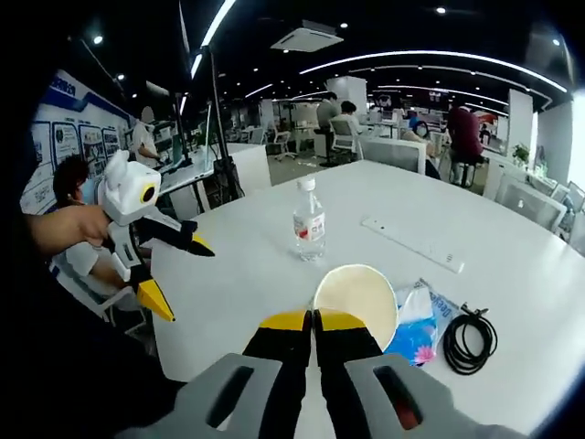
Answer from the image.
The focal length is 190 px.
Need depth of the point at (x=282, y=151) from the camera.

455.3 cm.

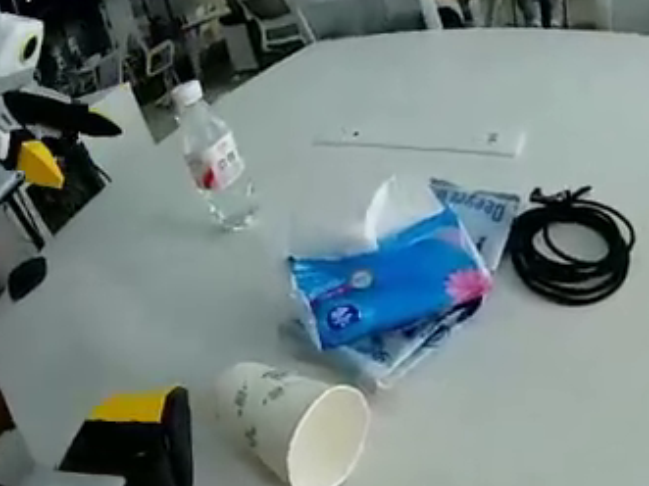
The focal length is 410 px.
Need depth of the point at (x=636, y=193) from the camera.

34.1 cm.

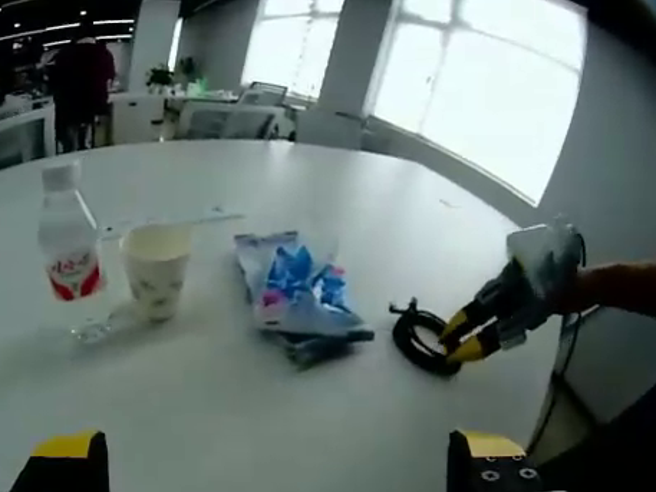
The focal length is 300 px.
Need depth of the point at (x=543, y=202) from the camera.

182.1 cm.

